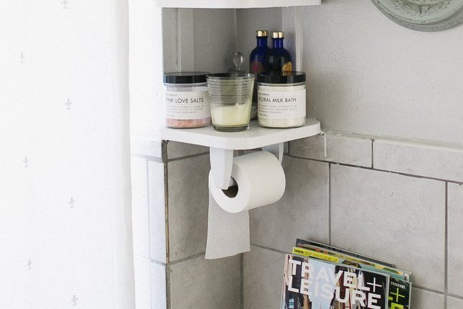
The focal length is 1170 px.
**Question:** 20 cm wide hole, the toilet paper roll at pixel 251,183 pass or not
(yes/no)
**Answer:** Yes.

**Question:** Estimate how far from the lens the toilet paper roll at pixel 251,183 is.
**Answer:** About 170.0 cm.

